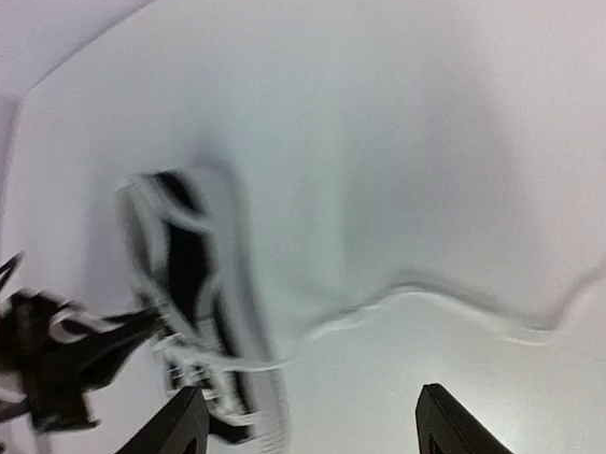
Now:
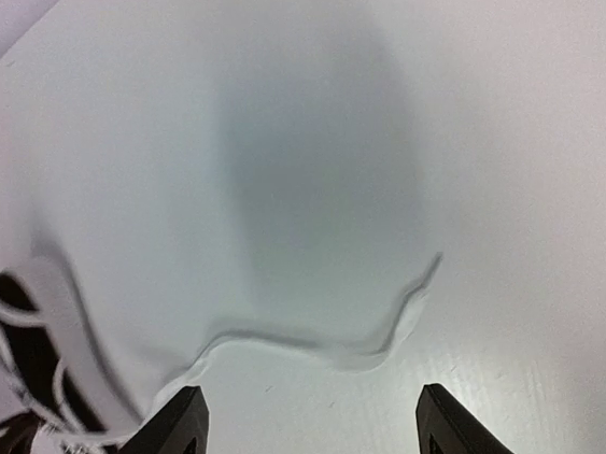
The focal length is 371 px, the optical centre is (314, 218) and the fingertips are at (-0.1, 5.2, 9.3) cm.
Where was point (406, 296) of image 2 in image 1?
[578, 283]
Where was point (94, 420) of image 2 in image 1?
[232, 343]
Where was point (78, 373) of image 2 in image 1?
[226, 292]
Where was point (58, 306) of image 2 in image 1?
[222, 219]
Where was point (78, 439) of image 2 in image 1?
[203, 359]
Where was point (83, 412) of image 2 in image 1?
[223, 332]
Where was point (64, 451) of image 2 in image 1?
[168, 368]
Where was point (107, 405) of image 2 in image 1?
[246, 332]
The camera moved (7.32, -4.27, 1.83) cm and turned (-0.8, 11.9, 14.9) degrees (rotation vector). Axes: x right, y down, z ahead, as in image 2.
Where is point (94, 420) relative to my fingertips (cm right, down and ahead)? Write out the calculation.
In image 1: (232, 343)
Lens distortion: too large to triangulate
Depth by eye ≈ 19.7 cm
Right of the camera ≈ -15.1 cm
Down from the camera ≈ 13.9 cm
From the fingertips = (right, down, depth) − fingertips = (-15.1, 13.9, 19.7) − (-0.1, 5.2, 9.3) = (-15.0, 8.7, 10.4) cm
Is that point where the fingertips would close? no
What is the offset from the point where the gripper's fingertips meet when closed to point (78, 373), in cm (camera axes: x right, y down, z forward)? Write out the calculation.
In image 1: (226, 292)
Lens distortion: too large to triangulate
Depth by eye ≈ 20.8 cm
Right of the camera ≈ -16.6 cm
Down from the camera ≈ 11.0 cm
From the fingertips = (right, down, depth) − fingertips = (-16.6, 11.0, 20.8) − (-0.1, 5.2, 9.3) = (-16.5, 5.8, 11.5) cm
Is that point where the fingertips would close? no
